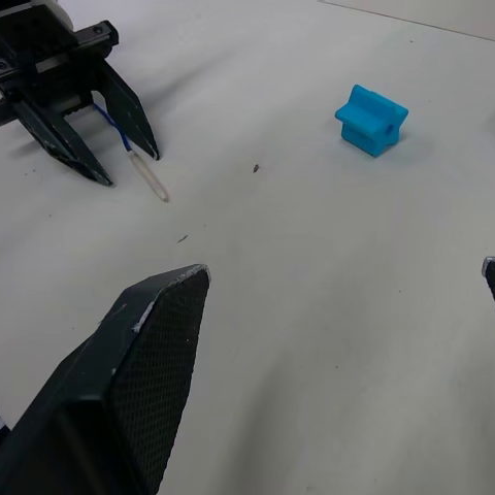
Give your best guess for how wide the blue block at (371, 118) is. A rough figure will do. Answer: Approximately 4 centimeters.
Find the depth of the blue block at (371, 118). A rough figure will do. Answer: Its depth is about 23 centimeters.
